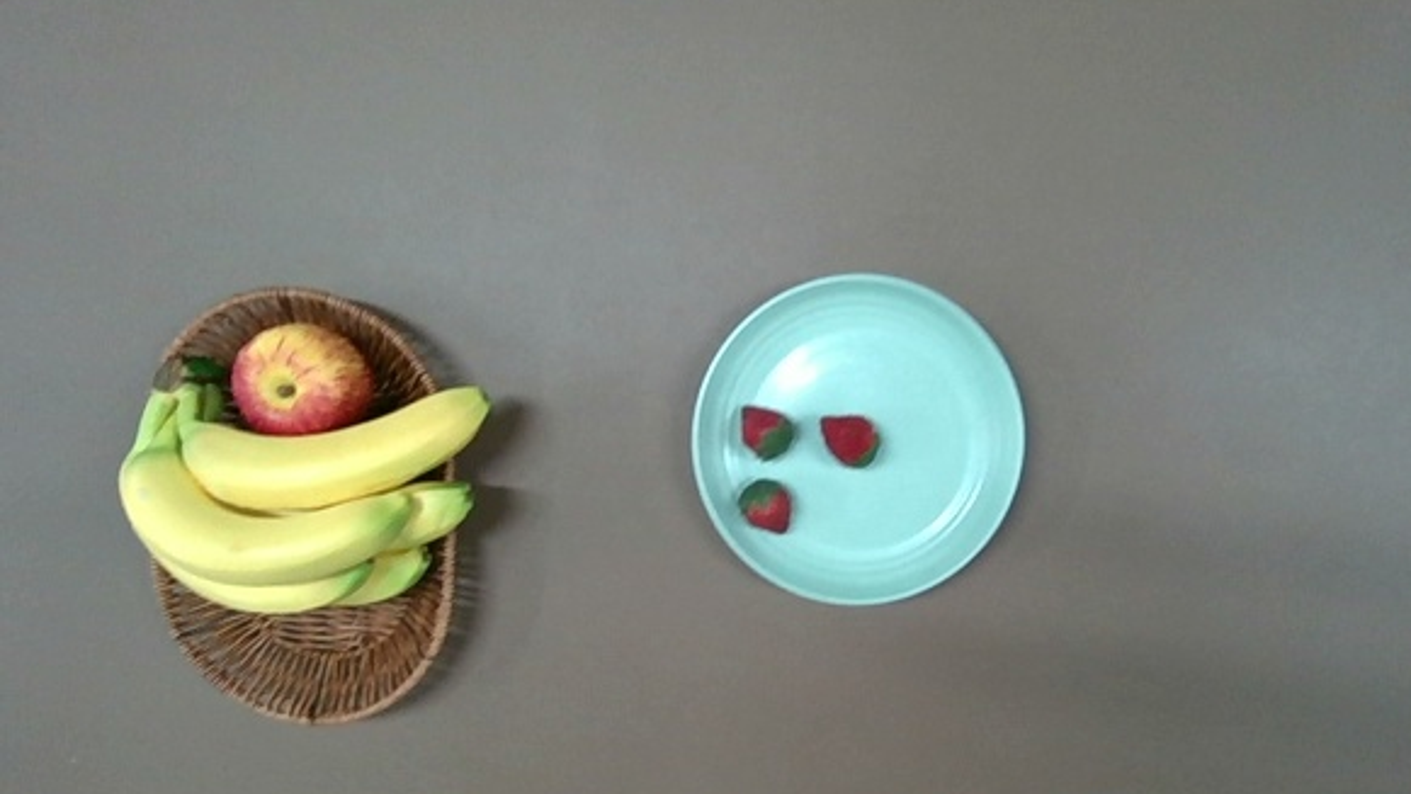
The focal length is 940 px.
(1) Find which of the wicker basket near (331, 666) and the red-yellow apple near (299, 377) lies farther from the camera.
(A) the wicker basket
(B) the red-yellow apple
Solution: (A) the wicker basket
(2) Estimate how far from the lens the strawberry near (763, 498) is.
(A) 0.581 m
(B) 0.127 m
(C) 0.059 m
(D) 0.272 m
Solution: (A) 0.581 m
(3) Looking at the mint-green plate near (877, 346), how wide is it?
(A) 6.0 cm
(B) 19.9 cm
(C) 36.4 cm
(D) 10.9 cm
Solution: (B) 19.9 cm
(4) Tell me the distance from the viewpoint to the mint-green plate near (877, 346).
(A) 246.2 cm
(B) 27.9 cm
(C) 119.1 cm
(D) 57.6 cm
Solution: (D) 57.6 cm
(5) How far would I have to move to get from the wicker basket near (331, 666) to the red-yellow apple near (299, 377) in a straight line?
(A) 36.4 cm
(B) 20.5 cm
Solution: (B) 20.5 cm
